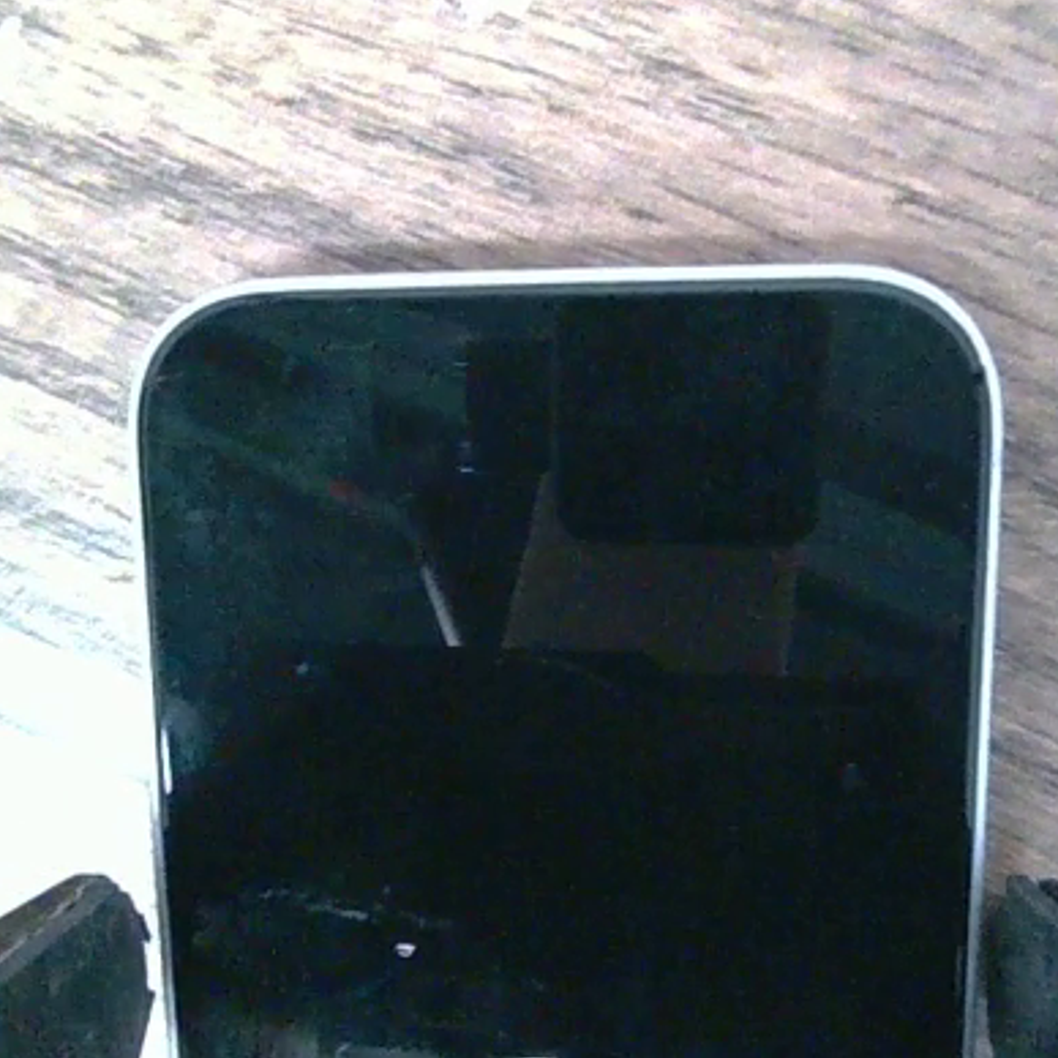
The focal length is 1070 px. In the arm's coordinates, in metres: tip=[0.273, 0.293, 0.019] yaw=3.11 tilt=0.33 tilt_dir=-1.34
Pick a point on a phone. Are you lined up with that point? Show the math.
Phone: at (573, 587)
Going straight down, the gripper lands at: (565, 945)
Error right in the image ≈ 0.001 m
Error up in the image ≈ 0.033 m
Image right, in the arm's axes = (cos(yaw), sin(yaw)) = (cos(3.11), sin(3.11)) = (-1.000, 0.032)
Image up, in the arm's axes = (-sin(yaw), cos(yaw)) = (-0.032, -1.000)
Move = error right × image right + error up × image up = 0.001 × (-1.000, 0.032) + 0.033 × (-0.032, -1.000) = (-0.002, -0.033) m
Target = tip + move = (0.273, 0.293) + (-0.002, -0.033) = (0.271, 0.260) m
Length of the move = √((-0.002)² + (-0.033)²) = 0.033 m
Lined up (within 0.02 m)? 0.033 ≥ 0.02, so no
